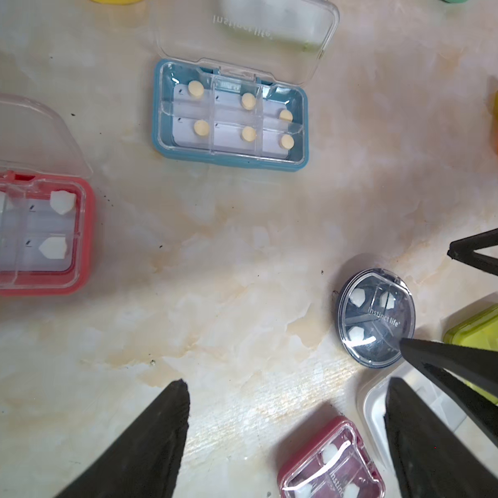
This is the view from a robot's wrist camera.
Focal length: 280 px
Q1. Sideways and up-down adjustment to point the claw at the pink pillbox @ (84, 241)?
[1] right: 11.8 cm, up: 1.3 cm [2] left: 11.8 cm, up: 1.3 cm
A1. [2]

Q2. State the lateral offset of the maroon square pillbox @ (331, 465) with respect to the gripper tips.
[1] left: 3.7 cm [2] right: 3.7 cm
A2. [2]

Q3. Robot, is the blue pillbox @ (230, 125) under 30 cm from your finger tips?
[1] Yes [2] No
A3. [1]

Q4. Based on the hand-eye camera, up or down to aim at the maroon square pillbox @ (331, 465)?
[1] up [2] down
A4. [2]

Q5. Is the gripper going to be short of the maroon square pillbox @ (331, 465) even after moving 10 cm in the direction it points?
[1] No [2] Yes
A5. [1]

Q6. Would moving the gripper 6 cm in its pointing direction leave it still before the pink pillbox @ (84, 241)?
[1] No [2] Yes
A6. [2]

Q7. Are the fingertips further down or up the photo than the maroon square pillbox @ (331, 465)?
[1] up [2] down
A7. [1]

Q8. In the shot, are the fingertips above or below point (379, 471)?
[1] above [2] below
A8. [1]

